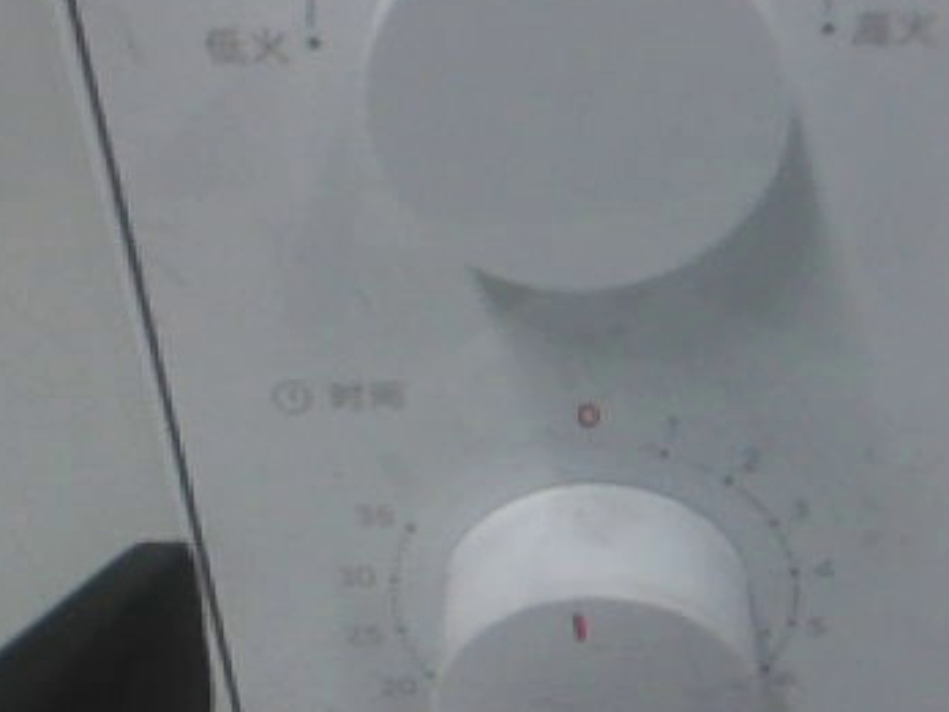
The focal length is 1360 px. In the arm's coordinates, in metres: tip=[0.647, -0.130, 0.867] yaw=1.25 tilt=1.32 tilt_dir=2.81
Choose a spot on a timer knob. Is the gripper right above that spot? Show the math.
Timer knob: pixel (587, 647)
Where the gripper would land: below the image
Offset right in the image ~ 0.001 m
Offset up in the image ~ 0.016 m
Image right, in the arm's axes = (cos(yaw), sin(yaw)) = (cos(1.25), sin(1.25)) = (0.315, 0.949)
Image up, in the arm's axes = (-sin(yaw), cos(yaw)) = (-0.949, 0.315)
Move = offset right * image right + offset up * image up = 0.001 * (0.315, 0.949) + 0.016 * (-0.949, 0.315) = (-0.015, 0.006) m
Goal = tip + move = (0.647, -0.130) + (-0.015, 0.006) = (0.632, -0.124) m
Distance to move = sqrt((-0.015)**2 + 0.006**2) = 0.016 m
Lined up (within 0.02 m)? 0.016 < 0.02, so yes
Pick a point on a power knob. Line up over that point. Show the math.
Power knob: pixel (571, 58)
Where the gripper would land: below the image
Offset right in the image ~ -0.004 m
Offset up in the image ~ 0.022 m
Image right, in the arm's axes = (cos(yaw), sin(yaw)) = (cos(1.25), sin(1.25)) = (0.315, 0.949)
Image up, in the arm's axes = (-sin(yaw), cos(yaw)) = (-0.949, 0.315)
Move = offset right * image right + offset up * image up = -0.004 * (0.315, 0.949) + 0.022 * (-0.949, 0.315) = (-0.022, 0.003) m
Goal = tip + move = (0.647, -0.130) + (-0.022, 0.003) = (0.625, -0.127) m
Distance to move = sqrt((-0.022)**2 + 0.003**2) = 0.022 m
Already lined up (within 0.02 m)? 0.022 >= 0.02, so no
